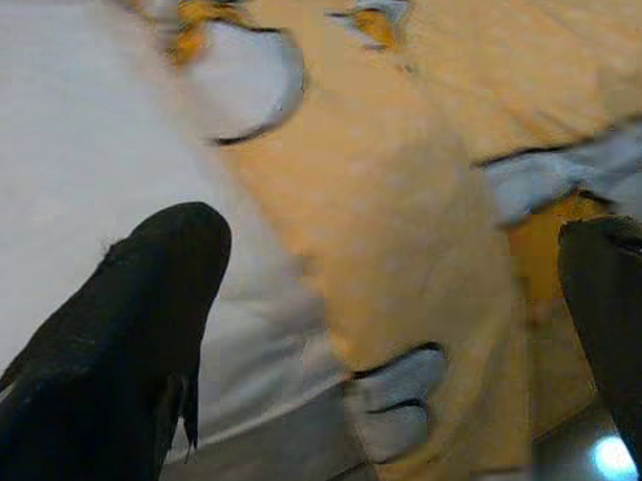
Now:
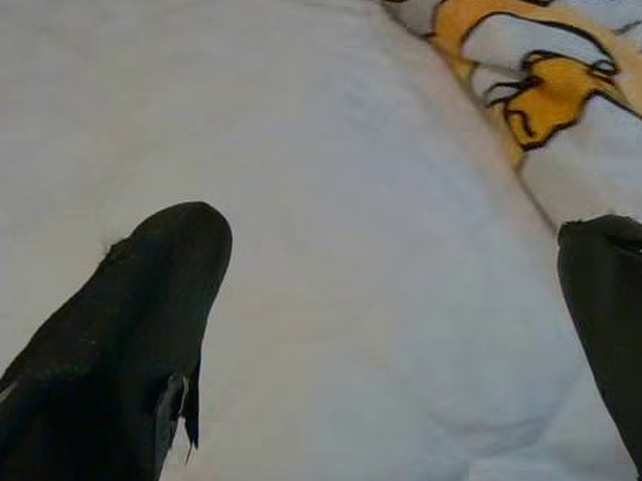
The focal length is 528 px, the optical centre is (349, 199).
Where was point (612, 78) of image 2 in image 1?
[241, 6]
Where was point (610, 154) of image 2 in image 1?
[229, 62]
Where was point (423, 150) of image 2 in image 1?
[122, 99]
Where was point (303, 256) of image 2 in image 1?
[14, 203]
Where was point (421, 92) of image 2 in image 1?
[127, 55]
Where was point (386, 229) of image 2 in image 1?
[85, 166]
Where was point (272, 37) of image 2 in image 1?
[2, 37]
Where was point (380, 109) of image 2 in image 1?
[91, 76]
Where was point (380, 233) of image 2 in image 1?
[79, 170]
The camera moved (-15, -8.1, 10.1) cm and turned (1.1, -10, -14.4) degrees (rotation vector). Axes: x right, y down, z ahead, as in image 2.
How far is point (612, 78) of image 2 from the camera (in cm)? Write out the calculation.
Same point in image 1: (241, 6)
Lens distortion: small
With the camera's turn undone = (241, 6) rotated by (-1.1, 10, 14.4) degrees = (383, 11)
Shift in x = 383 − 612 = -229 px
Pixels from centre = 383 − 349 = 34 px
Depth = (focal length × move right − pixels from centre × move ahead) / shift = (528 × (-15) − 34 × 10.1) / (-229) = (-7920 − 343.4) / (-229) = -8263.4 / (-229) = 36.1 cm
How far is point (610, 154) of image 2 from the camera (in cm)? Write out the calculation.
Same point in image 1: (229, 62)
Lens distortion: small
With the camera's turn undone = (229, 62) rotated by (-1.1, 10, 14.4) degrees = (358, 62)
Shift in x = 358 − 610 = -252 px
Pixels from centre = 358 − 349 = 9 px
Depth = (focal length × move right − pixels from centre × move ahead) / shift = (528 × (-15) − 9 × 10.1) / (-252) = (-7920 − 90.9) / (-252) = -8010.9 / (-252) = 31.8 cm
